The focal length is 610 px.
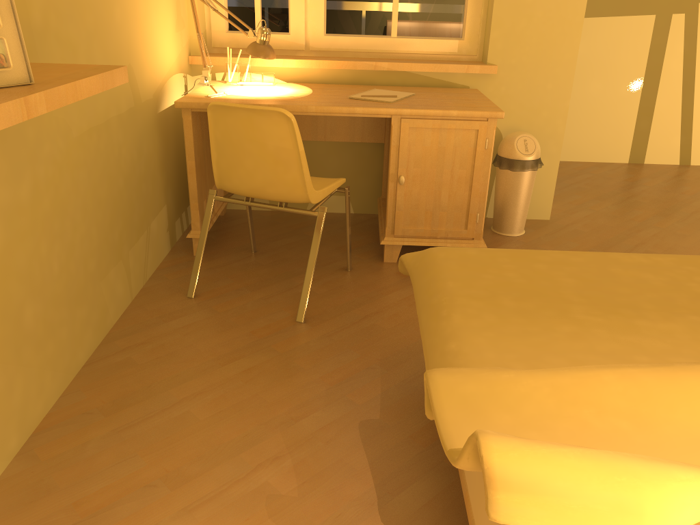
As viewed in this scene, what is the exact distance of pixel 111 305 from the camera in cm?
223

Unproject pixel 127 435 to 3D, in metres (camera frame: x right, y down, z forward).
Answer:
(-0.63, 0.49, 1.71)

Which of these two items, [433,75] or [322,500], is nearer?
[322,500]

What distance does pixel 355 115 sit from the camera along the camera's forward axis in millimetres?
2592

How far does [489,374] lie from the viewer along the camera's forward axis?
120 cm

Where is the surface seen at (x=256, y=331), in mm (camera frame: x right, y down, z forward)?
(-348, 257, 2248)

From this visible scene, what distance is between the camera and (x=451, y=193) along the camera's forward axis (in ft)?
8.92

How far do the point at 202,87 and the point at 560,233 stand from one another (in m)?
2.01

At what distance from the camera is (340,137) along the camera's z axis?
3240mm

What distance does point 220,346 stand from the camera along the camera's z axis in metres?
2.15

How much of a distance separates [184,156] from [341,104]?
97cm

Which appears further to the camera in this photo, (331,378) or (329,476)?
(331,378)

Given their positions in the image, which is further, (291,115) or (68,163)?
(291,115)

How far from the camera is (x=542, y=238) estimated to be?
3199 millimetres

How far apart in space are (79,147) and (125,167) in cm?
39

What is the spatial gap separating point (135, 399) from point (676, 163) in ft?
14.7

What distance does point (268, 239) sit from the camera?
309cm

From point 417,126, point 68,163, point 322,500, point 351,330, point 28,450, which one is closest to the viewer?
point 322,500

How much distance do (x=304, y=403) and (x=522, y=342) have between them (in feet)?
2.46

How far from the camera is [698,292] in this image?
1685 mm

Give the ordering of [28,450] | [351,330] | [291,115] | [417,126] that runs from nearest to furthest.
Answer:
[28,450], [291,115], [351,330], [417,126]

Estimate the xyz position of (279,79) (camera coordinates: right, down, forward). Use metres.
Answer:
(-0.37, -0.96, 3.19)

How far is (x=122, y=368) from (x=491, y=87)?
7.51 ft
